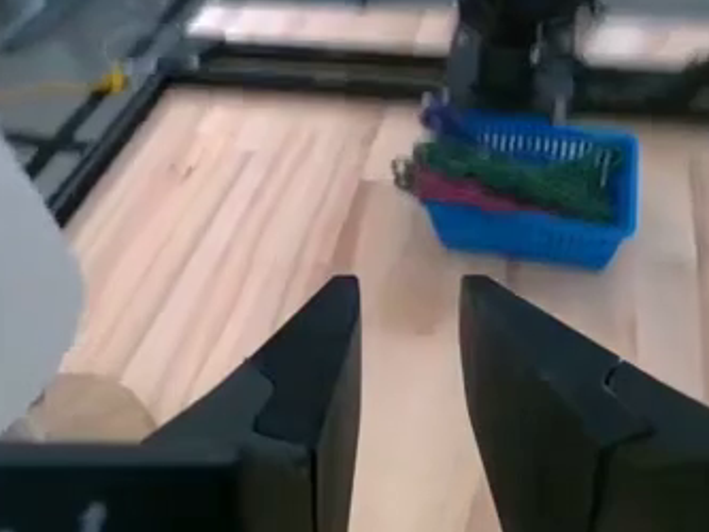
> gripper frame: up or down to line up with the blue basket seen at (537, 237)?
down
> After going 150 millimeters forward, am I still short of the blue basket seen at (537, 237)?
yes
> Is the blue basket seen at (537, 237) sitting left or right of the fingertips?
right
